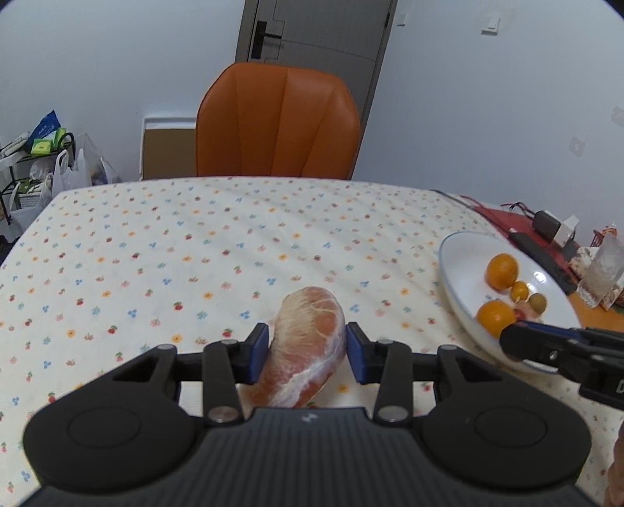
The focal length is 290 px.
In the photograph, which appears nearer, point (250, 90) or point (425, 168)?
point (250, 90)

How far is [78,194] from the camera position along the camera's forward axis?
30.1 centimetres

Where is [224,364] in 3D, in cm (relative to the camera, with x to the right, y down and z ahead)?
(-2.7, 3.3, 8.6)

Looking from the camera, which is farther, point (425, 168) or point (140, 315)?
point (425, 168)

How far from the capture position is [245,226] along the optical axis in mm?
306

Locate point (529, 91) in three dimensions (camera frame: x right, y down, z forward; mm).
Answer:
(781, -596, 662)

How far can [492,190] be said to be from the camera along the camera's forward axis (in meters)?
0.93

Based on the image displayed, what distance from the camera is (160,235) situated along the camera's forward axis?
26.8 cm

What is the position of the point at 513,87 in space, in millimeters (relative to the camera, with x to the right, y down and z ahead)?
(759, -638, 724)

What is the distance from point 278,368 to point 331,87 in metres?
0.88

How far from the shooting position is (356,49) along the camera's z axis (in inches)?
55.80

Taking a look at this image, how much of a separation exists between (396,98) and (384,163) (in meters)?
0.41

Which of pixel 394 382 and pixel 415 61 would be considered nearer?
pixel 394 382

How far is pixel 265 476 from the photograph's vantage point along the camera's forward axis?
41mm

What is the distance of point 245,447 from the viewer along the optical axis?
0.158ft

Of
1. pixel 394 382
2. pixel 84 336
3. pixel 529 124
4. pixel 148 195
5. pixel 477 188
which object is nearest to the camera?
pixel 394 382

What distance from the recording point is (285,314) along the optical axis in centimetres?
15.8

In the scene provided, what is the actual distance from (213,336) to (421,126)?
1.46 metres

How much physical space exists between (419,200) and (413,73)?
1.26 metres

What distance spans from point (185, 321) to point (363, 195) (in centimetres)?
31.8

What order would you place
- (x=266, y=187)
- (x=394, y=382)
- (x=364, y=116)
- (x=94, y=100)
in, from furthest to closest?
(x=364, y=116)
(x=94, y=100)
(x=266, y=187)
(x=394, y=382)

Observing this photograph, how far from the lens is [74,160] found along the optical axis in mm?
1106

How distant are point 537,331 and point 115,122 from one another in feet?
6.33
